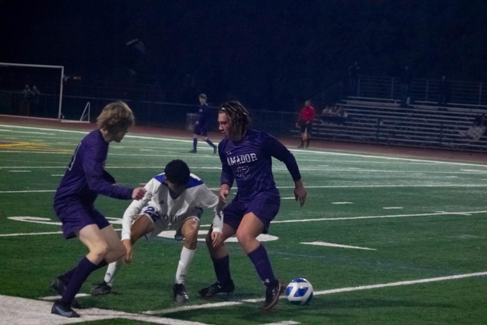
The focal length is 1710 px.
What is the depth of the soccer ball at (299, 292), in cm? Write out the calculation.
Edges: (285, 291), (313, 291)
Actual size: about 23.3 cm
Apparent size = 313 - 285 = 28 px
Distance from the camera = focal length * actual size / apparent size = 1710 * 23.3 / 28 = 1423.0 cm
